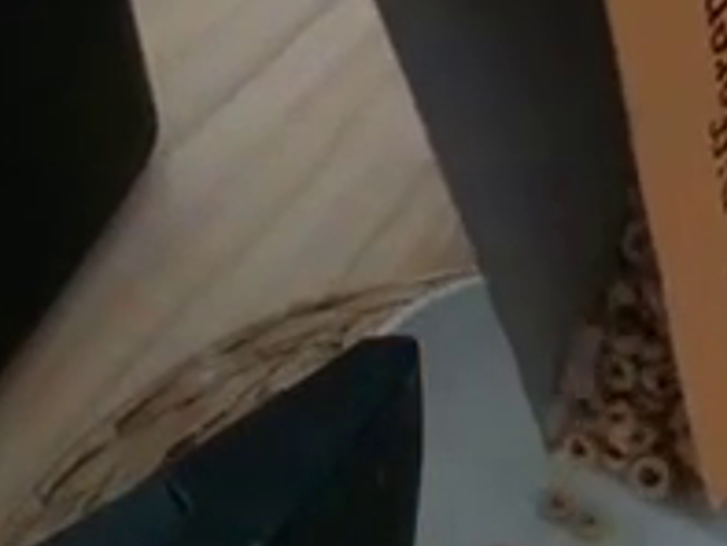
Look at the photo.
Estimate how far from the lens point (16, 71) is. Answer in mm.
382 mm.
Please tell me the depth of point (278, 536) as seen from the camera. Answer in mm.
72 mm.
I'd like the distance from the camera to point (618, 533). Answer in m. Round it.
0.38 m.
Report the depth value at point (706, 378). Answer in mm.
253 mm.
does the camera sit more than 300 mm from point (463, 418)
Yes.
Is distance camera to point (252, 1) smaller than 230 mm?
No.
